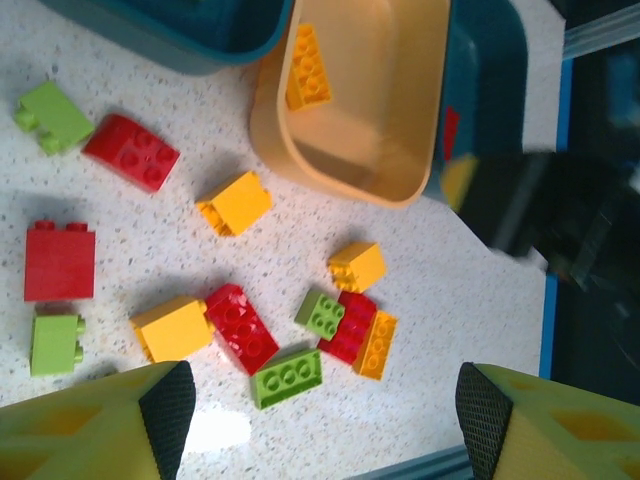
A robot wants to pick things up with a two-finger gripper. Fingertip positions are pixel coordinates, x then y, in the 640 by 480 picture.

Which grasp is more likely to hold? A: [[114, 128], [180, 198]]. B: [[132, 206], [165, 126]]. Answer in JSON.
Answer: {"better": "B", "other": "finger_hits_object"}

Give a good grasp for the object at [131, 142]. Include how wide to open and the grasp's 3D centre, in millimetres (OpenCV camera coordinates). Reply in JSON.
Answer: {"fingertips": [[107, 189], [152, 121]], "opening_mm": 55, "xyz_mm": [-124, -55, 253]}

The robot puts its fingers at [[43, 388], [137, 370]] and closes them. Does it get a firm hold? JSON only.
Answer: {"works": false, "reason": "slips"}

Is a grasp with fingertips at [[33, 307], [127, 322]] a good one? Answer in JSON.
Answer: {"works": false, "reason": "blocked"}

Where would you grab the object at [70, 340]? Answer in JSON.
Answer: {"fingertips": [[6, 340], [101, 332]]}

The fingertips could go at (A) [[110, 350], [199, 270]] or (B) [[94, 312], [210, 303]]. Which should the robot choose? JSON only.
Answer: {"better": "A", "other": "finger_hits_object"}

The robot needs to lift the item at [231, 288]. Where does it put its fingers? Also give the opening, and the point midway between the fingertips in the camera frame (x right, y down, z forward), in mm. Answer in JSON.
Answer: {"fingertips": [[195, 368], [236, 258]], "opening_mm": 84, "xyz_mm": [-76, 54, 288]}

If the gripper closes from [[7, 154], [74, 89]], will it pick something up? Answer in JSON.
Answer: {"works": true}

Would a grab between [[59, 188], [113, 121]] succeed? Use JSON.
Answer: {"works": false, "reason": "slips"}

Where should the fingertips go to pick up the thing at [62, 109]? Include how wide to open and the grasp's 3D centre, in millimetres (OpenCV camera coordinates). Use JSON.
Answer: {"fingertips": [[12, 152], [85, 104]], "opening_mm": 49, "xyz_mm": [-157, -65, 224]}

